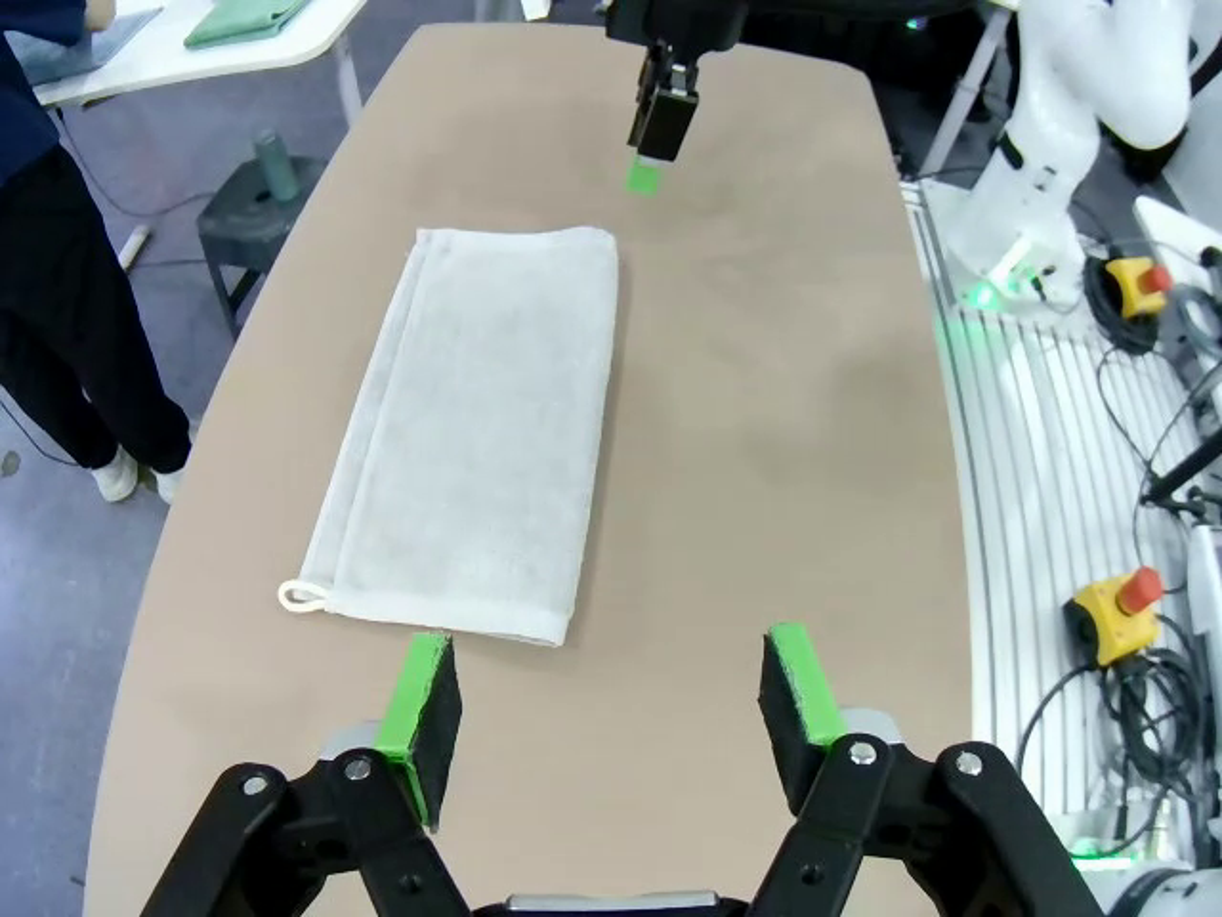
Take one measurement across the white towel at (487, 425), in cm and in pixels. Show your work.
True span ≈ 18.5 cm
Endpoints: (356, 407), (598, 441)
Apparent span = √((598 − 356)² + (441 − 407)²) = 244 px
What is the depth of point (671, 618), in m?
0.442
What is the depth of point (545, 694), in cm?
41.6
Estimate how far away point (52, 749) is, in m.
1.109
